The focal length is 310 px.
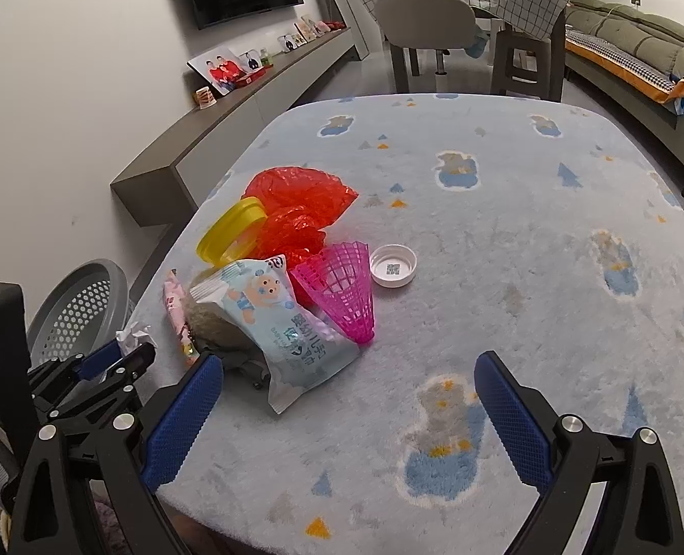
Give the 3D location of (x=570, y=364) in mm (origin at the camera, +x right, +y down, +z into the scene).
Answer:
(167, 64, 178)

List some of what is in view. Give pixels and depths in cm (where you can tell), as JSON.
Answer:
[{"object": "pink cone", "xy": [342, 290], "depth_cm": 21.2}, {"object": "table", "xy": [526, 244], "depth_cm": 25.5}, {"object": "sofa", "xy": [653, 46]}, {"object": "chair", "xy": [429, 25], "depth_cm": 76.9}, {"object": "white bottle cap", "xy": [393, 266], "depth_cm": 27.1}]

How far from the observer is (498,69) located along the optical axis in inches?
46.25

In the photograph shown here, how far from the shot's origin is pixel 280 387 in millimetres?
198

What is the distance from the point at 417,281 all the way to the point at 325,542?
0.691 feet

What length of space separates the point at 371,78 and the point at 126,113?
1.93 meters

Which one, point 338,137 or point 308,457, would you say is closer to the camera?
point 308,457

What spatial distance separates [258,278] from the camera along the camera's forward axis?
0.21 m

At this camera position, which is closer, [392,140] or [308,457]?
[308,457]

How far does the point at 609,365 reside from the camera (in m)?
0.17

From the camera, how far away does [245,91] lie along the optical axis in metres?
1.05

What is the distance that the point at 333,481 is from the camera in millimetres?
170

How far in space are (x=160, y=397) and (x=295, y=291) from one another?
0.516ft

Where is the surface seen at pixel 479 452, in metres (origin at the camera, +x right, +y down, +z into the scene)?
(0.086, 0.111, 0.161)

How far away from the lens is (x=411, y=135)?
1.366 ft

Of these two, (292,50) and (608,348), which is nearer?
(608,348)

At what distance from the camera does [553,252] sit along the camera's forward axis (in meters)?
0.24

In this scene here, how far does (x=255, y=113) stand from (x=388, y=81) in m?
1.42
